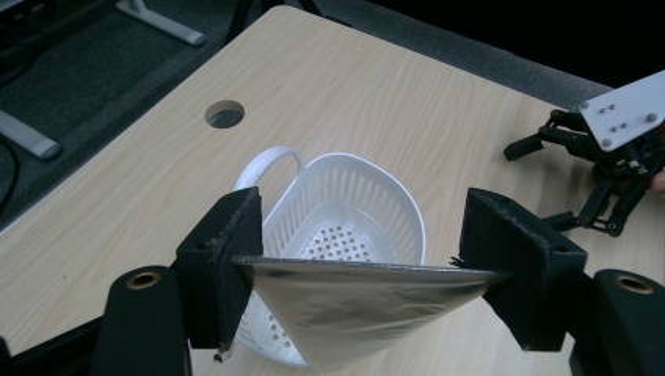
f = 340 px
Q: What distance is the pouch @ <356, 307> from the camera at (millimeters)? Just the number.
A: 79
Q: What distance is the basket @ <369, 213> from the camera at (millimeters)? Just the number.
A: 325
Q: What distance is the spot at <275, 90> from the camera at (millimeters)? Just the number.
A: 455
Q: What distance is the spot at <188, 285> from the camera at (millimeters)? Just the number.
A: 69
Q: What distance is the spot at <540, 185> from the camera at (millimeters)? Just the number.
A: 398
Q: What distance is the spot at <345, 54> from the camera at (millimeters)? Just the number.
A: 500
